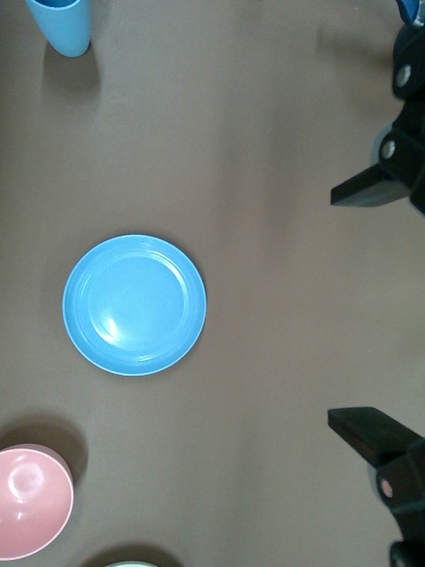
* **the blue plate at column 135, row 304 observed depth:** 0.498 m
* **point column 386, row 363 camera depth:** 0.593 m
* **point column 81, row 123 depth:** 0.489 m
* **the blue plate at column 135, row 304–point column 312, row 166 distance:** 0.360 m
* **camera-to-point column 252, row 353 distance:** 0.541 m
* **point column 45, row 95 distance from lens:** 0.479 m
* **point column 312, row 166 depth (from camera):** 0.562 m
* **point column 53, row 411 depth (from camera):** 0.482 m
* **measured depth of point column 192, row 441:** 0.522 m
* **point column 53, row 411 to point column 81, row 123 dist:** 0.413 m
